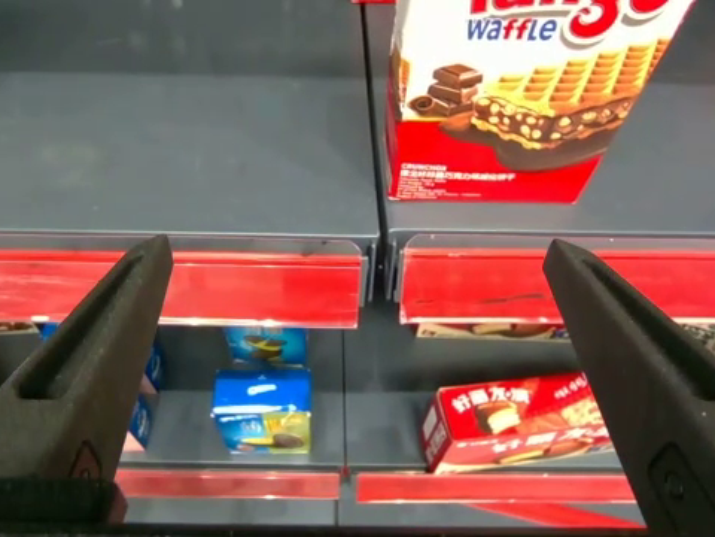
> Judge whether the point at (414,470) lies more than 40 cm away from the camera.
Yes
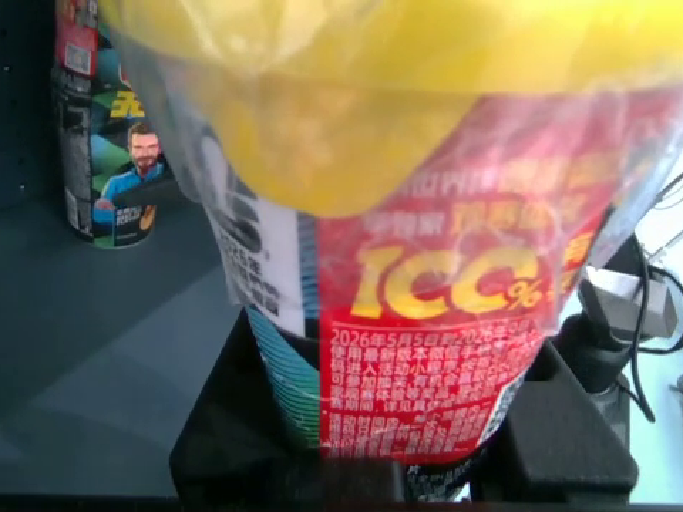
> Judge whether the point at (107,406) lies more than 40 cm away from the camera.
No
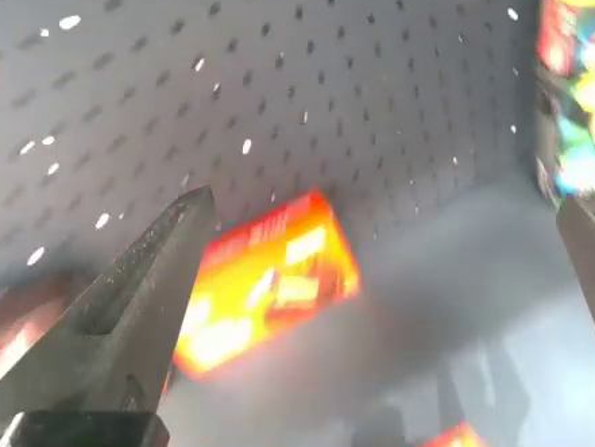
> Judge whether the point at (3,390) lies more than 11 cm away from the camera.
No
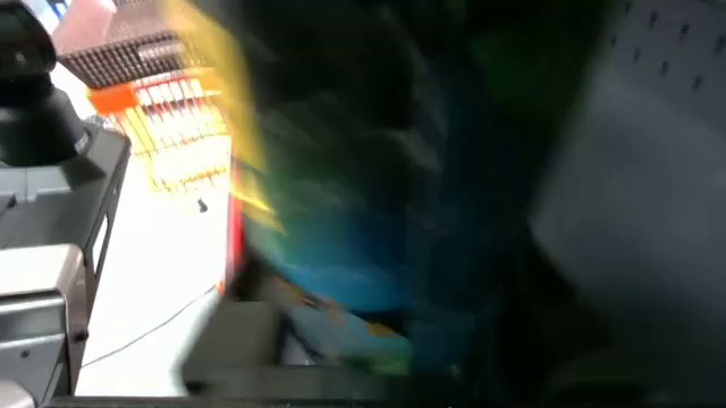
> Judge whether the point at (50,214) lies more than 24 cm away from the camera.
Yes
